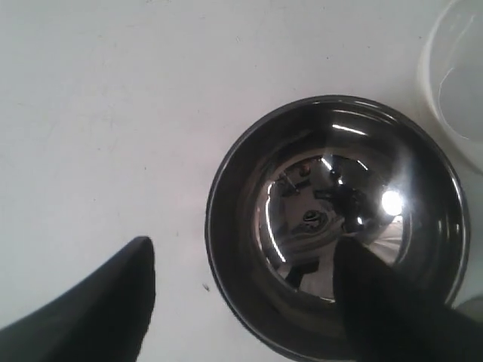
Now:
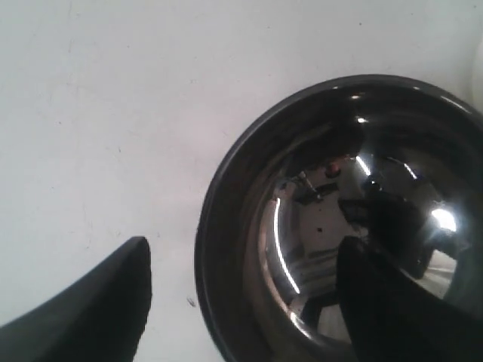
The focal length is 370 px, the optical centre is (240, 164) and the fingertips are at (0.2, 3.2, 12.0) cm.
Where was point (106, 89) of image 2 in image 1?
[134, 118]
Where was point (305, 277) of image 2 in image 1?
[290, 248]
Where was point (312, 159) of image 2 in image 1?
[289, 162]
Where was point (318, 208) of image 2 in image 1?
[297, 195]
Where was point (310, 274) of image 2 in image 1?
[293, 248]
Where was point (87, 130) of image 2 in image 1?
[119, 152]
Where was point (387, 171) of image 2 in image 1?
[345, 166]
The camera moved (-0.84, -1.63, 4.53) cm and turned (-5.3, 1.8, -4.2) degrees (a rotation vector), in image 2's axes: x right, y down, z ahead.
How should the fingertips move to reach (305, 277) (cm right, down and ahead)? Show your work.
Same point in image 1: (290, 248)
Lens distortion: small
With the camera's turn undone = (290, 248) rotated by (5.3, -1.8, 4.2) degrees = (273, 215)
Disparity in y = 215 - 277 = -62 px
Pixels from centre = 215 - 164 = 51 px
Depth = (focal length * move down - pixels from centre * move ahead) / disparity = (370 * (-1.63) - 51 * 4.53) / (-62) = (-603.1 - 231.03) / (-62) = -834.13 / (-62) = 13.5 cm
Right of the camera = (x - centre x) * depth / focal length = (305 - 240) * 13.5 / 370 = 2.4 cm
Down from the camera = (y - centre y) * depth / focal length = (277 - 164) * 13.5 / 370 = 4.1 cm
From the fingertips = (right, down, depth) - fingertips = (2.4, 4.1, 13.5) - (0.2, 3.2, 12.0) = (2.2, 0.9, 1.5) cm
Would closing now pinch that exact spot? maybe
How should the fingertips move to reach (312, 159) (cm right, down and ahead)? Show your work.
Same point in image 1: (289, 162)
Lens distortion: small
With the camera's turn undone = (289, 162) rotated by (5.3, -1.8, 4.2) degrees = (279, 131)
Disparity in x = 279 - 312 = -33 px
Pixels from centre = 279 - 240 = 39 px
Depth = (focal length * move right - pixels from centre * move ahead) / disparity = (370 * (-0.84) - 39 * 4.53) / (-33) = (-310.8 - 176.67) / (-33) = -487.47 / (-33) = 14.8 cm
Right of the camera = (x - centre x) * depth / focal length = (312 - 240) * 14.8 / 370 = 2.9 cm
Down from the camera = (y - centre y) * depth / focal length = (159 - 164) * 14.8 / 370 = -0.2 cm
From the fingertips = (right, down, depth) - fingertips = (2.9, -0.2, 14.8) - (0.2, 3.2, 12.0) = (2.7, -3.4, 2.8) cm
Would closing now pinch that exact spot? no
